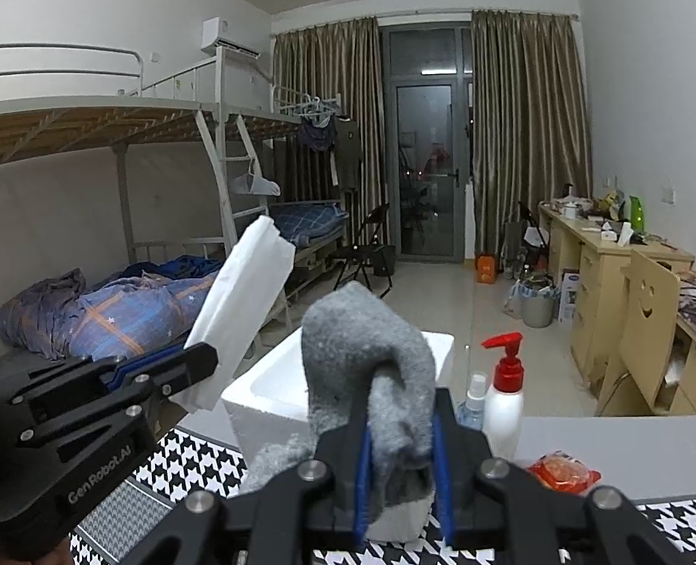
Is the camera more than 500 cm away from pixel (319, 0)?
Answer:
No.
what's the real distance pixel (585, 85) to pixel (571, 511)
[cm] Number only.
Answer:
410
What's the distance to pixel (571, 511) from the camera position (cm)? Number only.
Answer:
6
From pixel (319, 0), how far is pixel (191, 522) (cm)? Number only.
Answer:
461
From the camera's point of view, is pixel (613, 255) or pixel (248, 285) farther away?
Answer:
pixel (613, 255)
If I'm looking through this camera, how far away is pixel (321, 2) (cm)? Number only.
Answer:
337
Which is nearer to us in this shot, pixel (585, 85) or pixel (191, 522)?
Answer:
pixel (191, 522)
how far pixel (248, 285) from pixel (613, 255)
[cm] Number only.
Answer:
173
